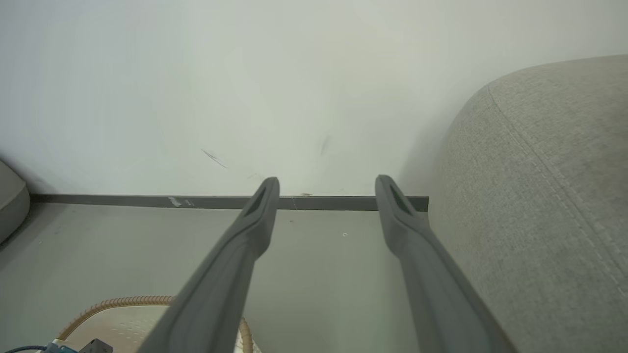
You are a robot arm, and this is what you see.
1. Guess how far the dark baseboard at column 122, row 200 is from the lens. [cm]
73.3 centimeters
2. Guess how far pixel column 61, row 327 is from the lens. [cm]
47.9 centimeters
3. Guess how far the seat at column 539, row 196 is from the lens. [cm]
15.5 centimeters
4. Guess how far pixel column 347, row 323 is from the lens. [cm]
40.5 centimeters
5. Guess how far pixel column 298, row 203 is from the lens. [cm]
59.1 centimeters
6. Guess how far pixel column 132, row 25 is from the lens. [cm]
36.4 centimeters
